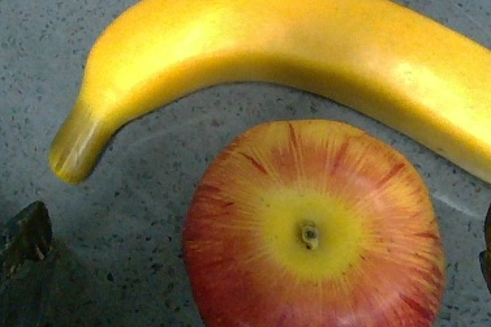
Should the operator aim the camera further left or right to frame the yellow banana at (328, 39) in the middle?
(a) right
(b) left
Answer:
a
Would the yellow banana need a longer hook than the apple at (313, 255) to pull it in to the camera?
(a) yes
(b) no
Answer:
a
Where would the yellow banana land, bottom or top, once the image is given a quarter-turn counterclockwise?
(a) bottom
(b) top
Answer:
b
Which of the apple or the yellow banana could a straight wire from the camera reach only using the longer length?
(a) the apple
(b) the yellow banana
Answer:
b
In top-left-origin pixel coordinates, would checking whether the y of the apple exceeds the y of the yellow banana return true?
(a) no
(b) yes
Answer:
b
